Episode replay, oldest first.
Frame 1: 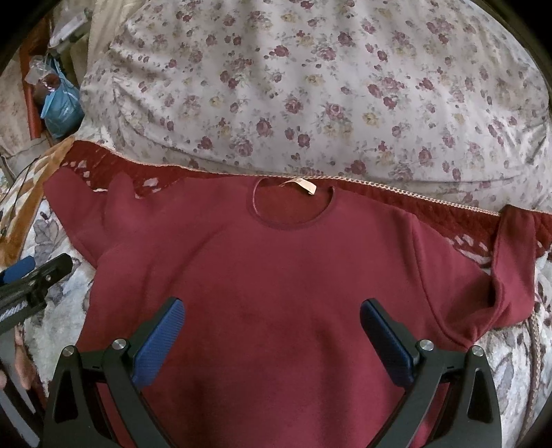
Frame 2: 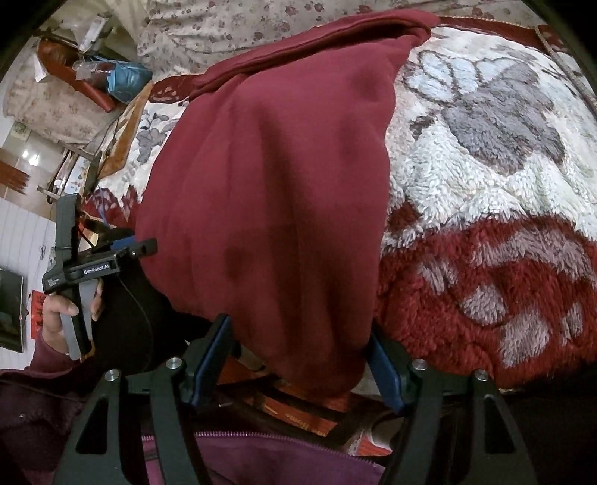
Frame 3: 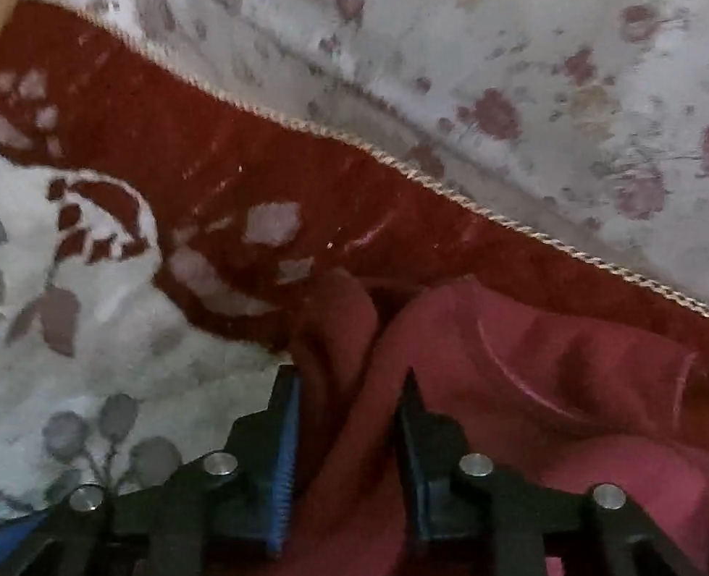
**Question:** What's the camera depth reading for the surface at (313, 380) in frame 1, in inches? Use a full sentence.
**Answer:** From where the picture was taken, the surface at (313, 380) in frame 1 is about 4.5 inches away.

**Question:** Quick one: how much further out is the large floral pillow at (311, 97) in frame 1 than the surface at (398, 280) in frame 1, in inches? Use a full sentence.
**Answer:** Taking the surface at (398, 280) in frame 1 as the reference, the large floral pillow at (311, 97) in frame 1 is farther away by 4.0 inches.

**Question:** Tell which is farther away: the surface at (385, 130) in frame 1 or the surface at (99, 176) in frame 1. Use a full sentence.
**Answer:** Comparing the surface at (385, 130) in frame 1 with the surface at (99, 176) in frame 1, the object at greater depth is the surface at (99, 176) in frame 1.

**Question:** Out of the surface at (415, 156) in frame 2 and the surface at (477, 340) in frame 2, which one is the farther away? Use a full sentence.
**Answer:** Of the surface at (415, 156) in frame 2 and the surface at (477, 340) in frame 2, the one farther from the camera is the surface at (415, 156) in frame 2.

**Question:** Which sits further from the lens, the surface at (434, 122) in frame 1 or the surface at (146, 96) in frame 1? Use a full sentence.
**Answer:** Of the surface at (146, 96) in frame 1 and the surface at (434, 122) in frame 1, the more distant from the viewpoint is the surface at (146, 96) in frame 1.

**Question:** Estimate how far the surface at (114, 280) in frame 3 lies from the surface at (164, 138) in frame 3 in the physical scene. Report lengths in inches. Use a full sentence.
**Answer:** The distance separating the surface at (164, 138) in frame 3 and the surface at (114, 280) in frame 3 is roughly 4.4 inches.

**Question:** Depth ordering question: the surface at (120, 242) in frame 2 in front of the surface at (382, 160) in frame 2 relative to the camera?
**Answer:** No.

